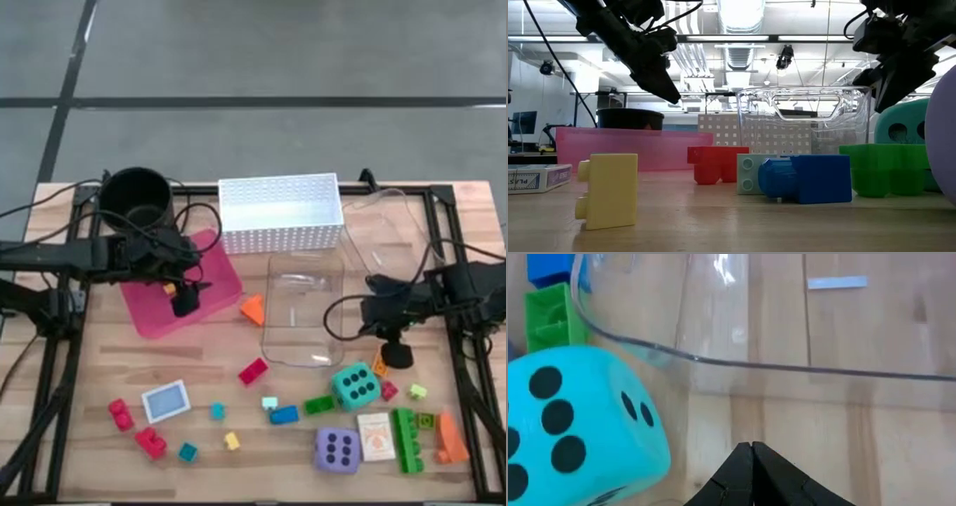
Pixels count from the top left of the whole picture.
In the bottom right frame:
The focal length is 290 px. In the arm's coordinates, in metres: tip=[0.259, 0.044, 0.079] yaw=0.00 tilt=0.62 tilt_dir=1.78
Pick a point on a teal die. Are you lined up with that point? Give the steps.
Teal die: at (555, 446)
Spot straight below the gripper: (764, 469)
Error right in the picture ≈ -0.092 m
Error up in the picture ≈ 0.006 m
Picture right, in the arm's axes = (cos(yaw), sin(yaw)) = (cos(0.00), sin(0.00)) = (1.000, 0.000)
Picture up, in the arm's axes = (-sin(yaw), cos(yaw)) = (0.000, 1.000)
Move = error right · picture right + error up · picture up = -0.092 · (1.000, 0.000) + 0.006 · (0.000, 1.000) = (-0.092, 0.006) m
Goal = tip + move = (0.259, 0.044) + (-0.092, 0.006) = (0.167, 0.050) m
Length of the move = √((-0.092)² + 0.006²) = 0.092 m
Lined up (within 0.02 m)? 0.092 ≥ 0.02, so no
